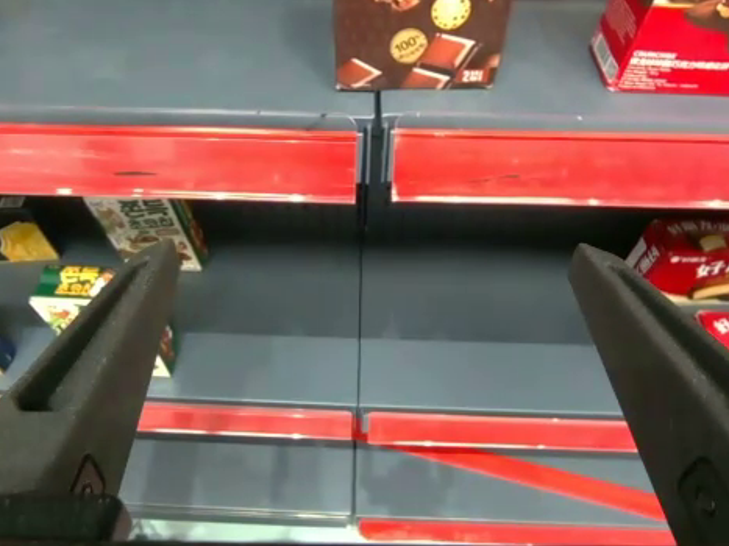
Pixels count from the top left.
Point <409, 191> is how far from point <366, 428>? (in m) 0.414m
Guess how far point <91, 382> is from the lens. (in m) 0.081m
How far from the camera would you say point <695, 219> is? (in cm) 66.2cm
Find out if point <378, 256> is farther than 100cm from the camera Nope
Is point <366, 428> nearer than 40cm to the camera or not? Nope
